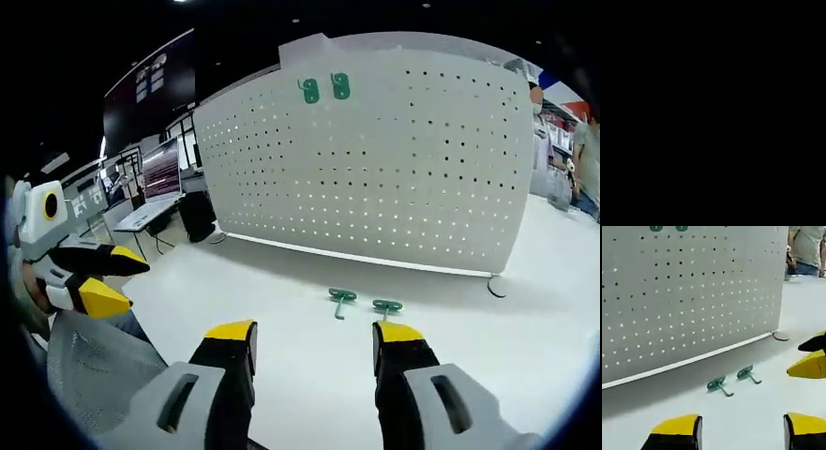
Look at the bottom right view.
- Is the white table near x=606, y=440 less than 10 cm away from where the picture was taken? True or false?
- False.
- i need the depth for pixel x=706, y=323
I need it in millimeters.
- Pixel x=706, y=323 sits about 450 mm away.
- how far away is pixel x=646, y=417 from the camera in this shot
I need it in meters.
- Maybe 0.311 m.
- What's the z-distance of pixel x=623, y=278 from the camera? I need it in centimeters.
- I'd say 31.4 cm.
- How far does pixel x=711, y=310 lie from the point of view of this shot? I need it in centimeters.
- Looks like 44.5 cm.
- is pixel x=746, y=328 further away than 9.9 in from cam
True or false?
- True.
